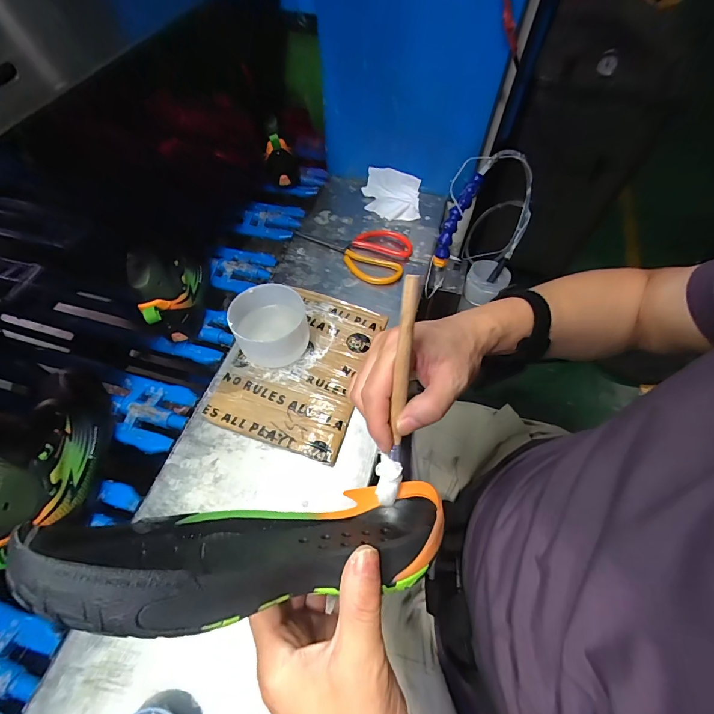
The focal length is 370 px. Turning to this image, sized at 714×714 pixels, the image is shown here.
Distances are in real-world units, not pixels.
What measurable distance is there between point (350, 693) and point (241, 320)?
0.41 meters

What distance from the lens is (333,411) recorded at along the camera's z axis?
45.4cm

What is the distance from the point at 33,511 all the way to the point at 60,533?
0.24 metres

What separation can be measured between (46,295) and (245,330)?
0.40 m

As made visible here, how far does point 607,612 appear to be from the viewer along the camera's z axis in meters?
0.22

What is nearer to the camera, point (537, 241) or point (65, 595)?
point (65, 595)

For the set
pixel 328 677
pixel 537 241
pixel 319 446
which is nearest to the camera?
pixel 328 677

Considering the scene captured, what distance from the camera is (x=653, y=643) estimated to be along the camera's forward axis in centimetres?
19.4

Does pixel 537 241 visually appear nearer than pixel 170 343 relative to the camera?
No

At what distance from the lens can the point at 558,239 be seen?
1598 millimetres

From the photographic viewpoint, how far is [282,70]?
72.0 centimetres

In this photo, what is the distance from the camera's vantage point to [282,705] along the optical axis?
19.7 centimetres

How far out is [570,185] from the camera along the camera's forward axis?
1329mm

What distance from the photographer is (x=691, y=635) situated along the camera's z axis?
179mm

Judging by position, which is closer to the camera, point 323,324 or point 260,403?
point 260,403

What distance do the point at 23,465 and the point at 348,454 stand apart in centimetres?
33.3

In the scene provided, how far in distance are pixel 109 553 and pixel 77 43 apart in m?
0.98

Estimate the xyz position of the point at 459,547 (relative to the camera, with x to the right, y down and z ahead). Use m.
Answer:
(0.102, 0.190, 0.363)

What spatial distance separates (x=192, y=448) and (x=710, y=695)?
456mm

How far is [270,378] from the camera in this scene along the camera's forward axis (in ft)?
1.58

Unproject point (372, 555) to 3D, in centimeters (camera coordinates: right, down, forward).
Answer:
(0.9, 11.6, 21.5)

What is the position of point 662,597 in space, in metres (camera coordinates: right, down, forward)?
(0.162, 0.127, 0.194)

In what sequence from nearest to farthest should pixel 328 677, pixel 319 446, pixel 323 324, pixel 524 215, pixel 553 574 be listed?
1. pixel 328 677
2. pixel 553 574
3. pixel 319 446
4. pixel 323 324
5. pixel 524 215
